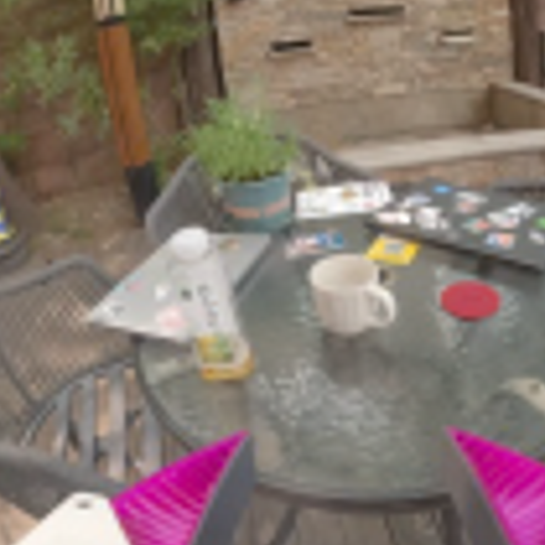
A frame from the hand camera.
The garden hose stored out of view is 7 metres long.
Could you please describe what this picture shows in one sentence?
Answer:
A round glass-topped patio table outdoors holds a mug, a potted plant, a red disc, sticker-covered flat items and other small things, with metal chairs around it and a stone wall behind.
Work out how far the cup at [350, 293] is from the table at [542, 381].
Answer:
274 millimeters
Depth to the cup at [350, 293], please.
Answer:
578 millimeters
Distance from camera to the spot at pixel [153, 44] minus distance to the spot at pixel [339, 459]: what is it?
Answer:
2208 millimeters
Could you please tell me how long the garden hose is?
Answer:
The garden hose is 7 metres long.
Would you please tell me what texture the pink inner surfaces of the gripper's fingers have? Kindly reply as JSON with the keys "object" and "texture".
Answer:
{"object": "pink inner surfaces of the gripper fingers", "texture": "ridged"}
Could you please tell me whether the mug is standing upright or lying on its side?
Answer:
The mug is standing upright.
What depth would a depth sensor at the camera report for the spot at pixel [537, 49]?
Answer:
3058 millimeters
